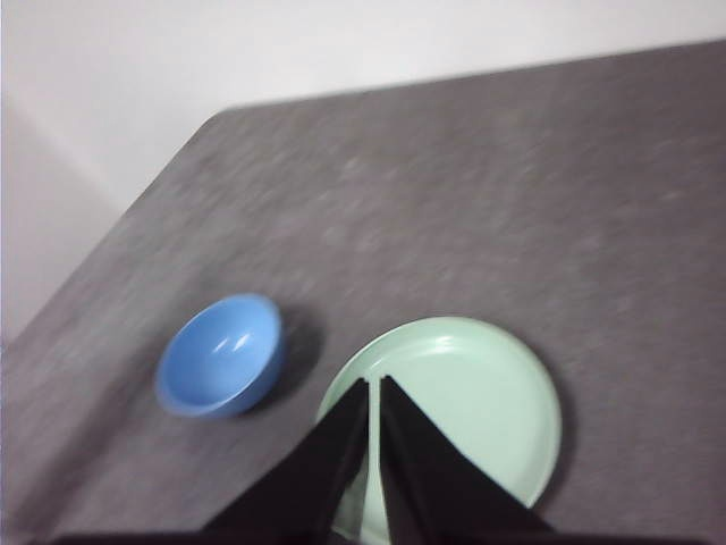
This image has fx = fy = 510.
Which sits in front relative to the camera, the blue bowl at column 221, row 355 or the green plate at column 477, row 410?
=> the green plate
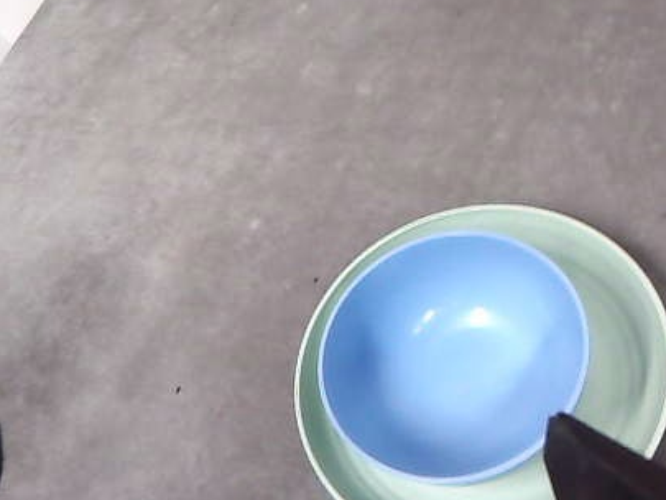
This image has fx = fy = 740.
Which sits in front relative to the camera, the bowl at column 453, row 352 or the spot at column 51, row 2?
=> the bowl at column 453, row 352
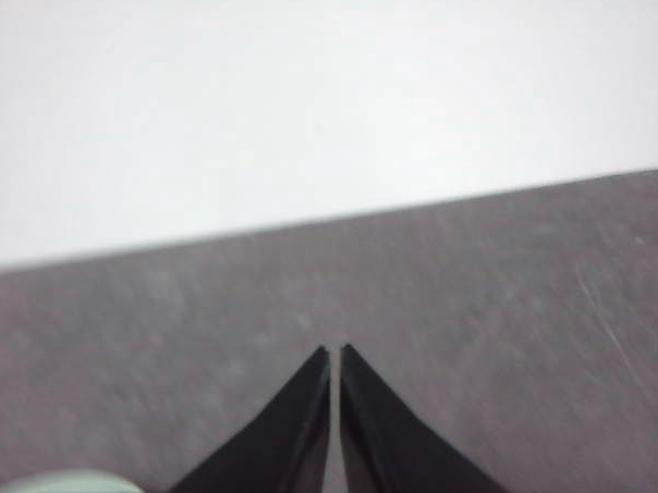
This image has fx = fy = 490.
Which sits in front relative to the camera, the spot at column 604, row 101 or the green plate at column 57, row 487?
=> the green plate at column 57, row 487
